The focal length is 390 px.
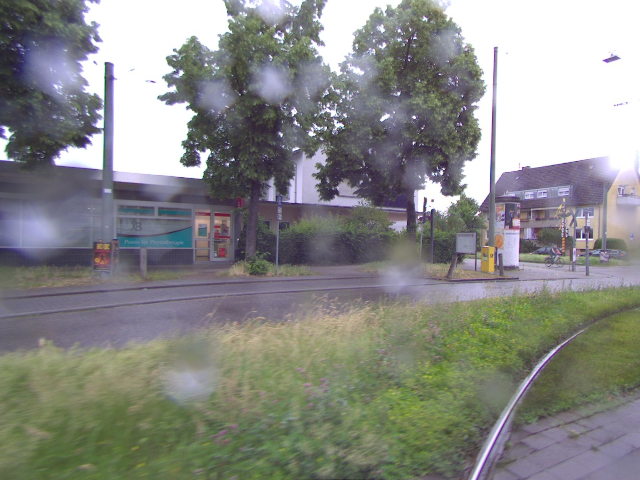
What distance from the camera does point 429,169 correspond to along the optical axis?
20046mm

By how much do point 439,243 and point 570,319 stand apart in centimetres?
1858

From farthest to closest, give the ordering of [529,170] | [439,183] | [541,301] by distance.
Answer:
1. [529,170]
2. [439,183]
3. [541,301]

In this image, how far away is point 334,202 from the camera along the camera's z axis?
89.7ft

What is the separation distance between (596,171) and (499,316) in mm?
56048

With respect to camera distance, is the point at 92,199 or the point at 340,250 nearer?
the point at 92,199

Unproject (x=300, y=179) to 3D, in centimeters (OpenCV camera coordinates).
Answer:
(-123, -386, 2620)

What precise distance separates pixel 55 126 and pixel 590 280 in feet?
50.0

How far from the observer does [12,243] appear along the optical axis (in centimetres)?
1654

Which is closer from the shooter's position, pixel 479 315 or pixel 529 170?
pixel 479 315

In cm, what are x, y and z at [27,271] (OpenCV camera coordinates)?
(-962, 99, 1359)

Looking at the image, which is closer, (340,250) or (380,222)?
(340,250)

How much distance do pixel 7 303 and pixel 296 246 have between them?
13569 millimetres

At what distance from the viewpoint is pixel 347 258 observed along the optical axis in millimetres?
22395

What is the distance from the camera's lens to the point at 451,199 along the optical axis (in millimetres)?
61929

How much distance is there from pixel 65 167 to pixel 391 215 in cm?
2063

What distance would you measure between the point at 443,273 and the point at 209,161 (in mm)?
10167

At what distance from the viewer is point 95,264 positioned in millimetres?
12720

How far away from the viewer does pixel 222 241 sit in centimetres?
2178

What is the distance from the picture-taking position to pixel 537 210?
55.8m

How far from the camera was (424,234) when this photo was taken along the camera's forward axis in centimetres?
2479

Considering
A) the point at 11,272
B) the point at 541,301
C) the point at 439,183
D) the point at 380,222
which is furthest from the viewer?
the point at 380,222

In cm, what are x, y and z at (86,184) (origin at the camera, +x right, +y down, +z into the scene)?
(-995, -229, 1749)
